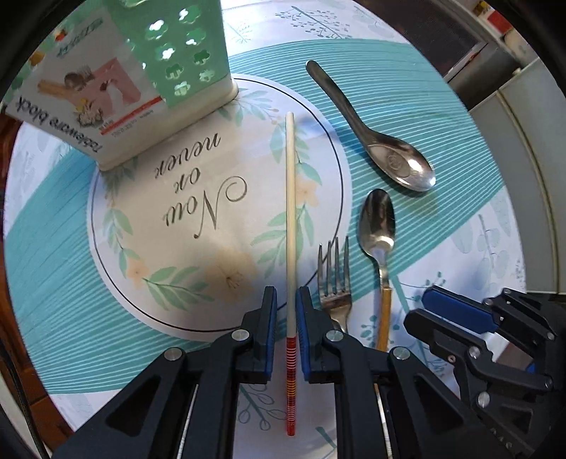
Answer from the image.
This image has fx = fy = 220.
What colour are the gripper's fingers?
Black
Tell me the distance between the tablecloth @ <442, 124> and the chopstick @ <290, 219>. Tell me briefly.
Approximately 19.7 cm.
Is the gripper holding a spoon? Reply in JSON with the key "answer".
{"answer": "no"}
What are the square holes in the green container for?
The holes are flower-shaped, not square.
